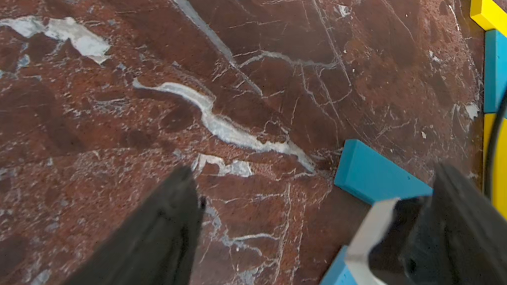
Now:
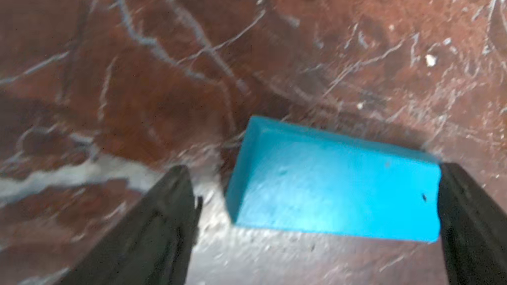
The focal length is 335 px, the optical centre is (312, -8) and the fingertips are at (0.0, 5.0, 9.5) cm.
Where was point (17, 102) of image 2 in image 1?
[266, 107]
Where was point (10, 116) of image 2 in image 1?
[264, 113]
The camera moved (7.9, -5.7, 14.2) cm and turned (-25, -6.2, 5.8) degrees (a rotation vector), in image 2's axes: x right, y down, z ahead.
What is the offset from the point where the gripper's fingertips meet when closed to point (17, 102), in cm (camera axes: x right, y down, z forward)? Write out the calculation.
Same point in image 1: (266, 107)
Lens distortion: small
With the camera's turn undone = (266, 107) rotated by (25, 6.2, -5.8) degrees = (308, -42)
Shift in x = 308 - 17 = 291 px
Pixels from centre = 308 - 312 = -4 px
Depth = (focal length · move right - pixels from centre · move ahead) / shift = (335 · 7.9 - (-4) · 14.2) / 291 = (2646.5 - (-56.8)) / 291 = 2703.3 / 291 = 9.3 cm
Right of the camera ≈ -8.2 cm
Down from the camera ≈ 2.9 cm
From the fingertips = (right, down, depth) - fingertips = (-8.2, 2.9, 9.3) - (0.0, 5.0, 9.5) = (-8.2, -2.1, -0.2) cm
Between the fingers? no
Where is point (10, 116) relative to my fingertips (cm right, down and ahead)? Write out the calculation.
Same point in image 1: (264, 113)
Lens distortion: small
With the camera's turn undone = (264, 113) rotated by (25, 6.2, -5.8) degrees = (307, -36)
Shift in x = 307 - 10 = 297 px
Pixels from centre = 307 - 312 = -5 px
Depth = (focal length · move right - pixels from centre · move ahead) / shift = (335 · 7.9 - (-5) · 14.2) / 297 = (2646.5 - (-71)) / 297 = 2717.5 / 297 = 9.1 cm
Right of the camera ≈ -8.2 cm
Down from the camera ≈ 3.2 cm
From the fingertips = (right, down, depth) - fingertips = (-8.2, 3.2, 9.1) - (0.0, 5.0, 9.5) = (-8.2, -1.8, -0.4) cm
Between the fingers? no
